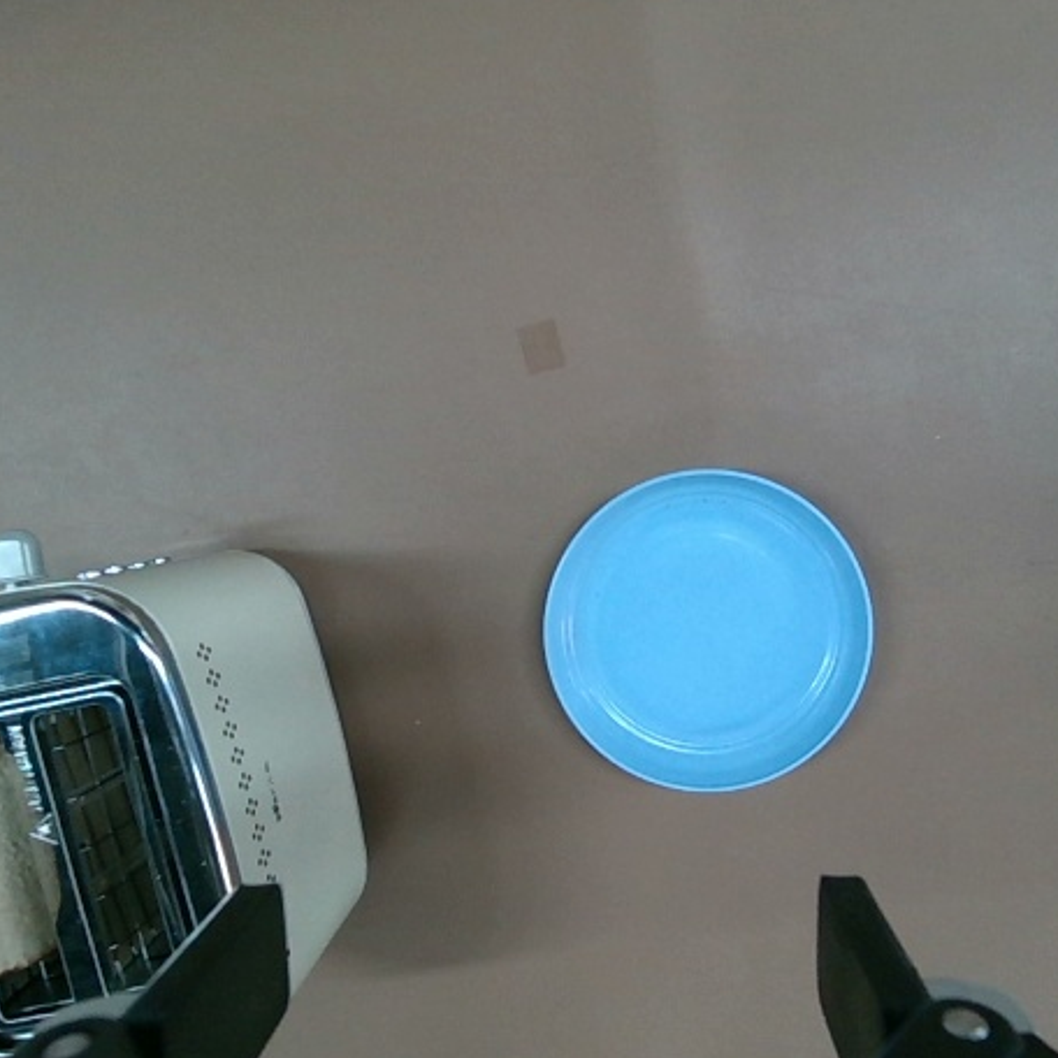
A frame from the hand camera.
Work out which of the toaster at (272,736) and the blue plate at (711,627) is closer to the camera.
(a) the toaster (b) the blue plate
Answer:
(a)
How much is the width of the blue plate at (711,627)?
(a) 11.1 cm (b) 19.9 cm
Answer:
(b)
